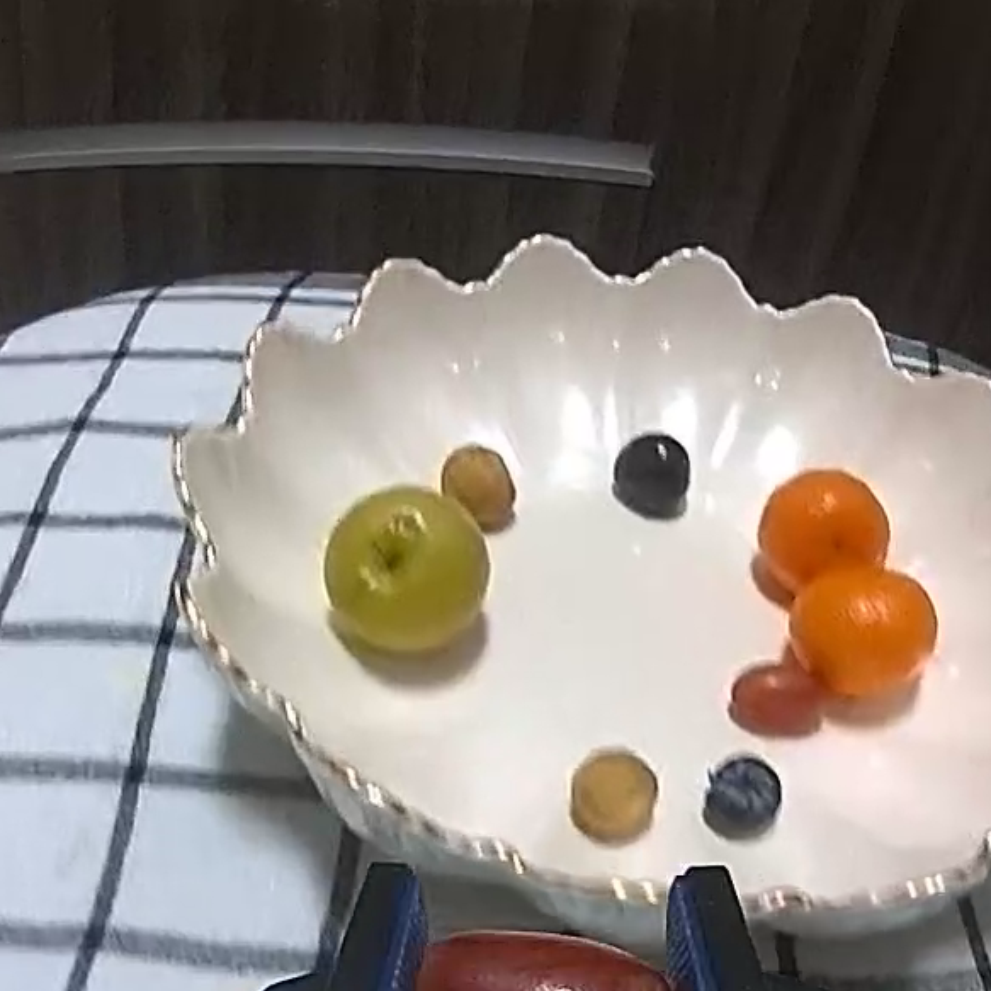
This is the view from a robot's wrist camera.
Input: Measuring x from the photo's centre, increasing to the left, is the blueberry's horizontal error negative or positive?
Output: Negative
Input: Is it wrong to say the small red tomato located at <774, 697> isn't to the right of the green apple?
Output: Yes
Input: Suppose a hand passes sideways just in front of the lens, blocking the green apple later than the blueberry. From which side, right or left, did it enter?
Output: Right
Input: Which direction, right or left, would you tug the small red tomato located at <774, 697> to get it farther from the middle of the image?
Output: Right
Input: Moving the dark grape located at <653, 471> the least distance sideways to touch a side border, which border, left or right, would it touch?
Output: Right
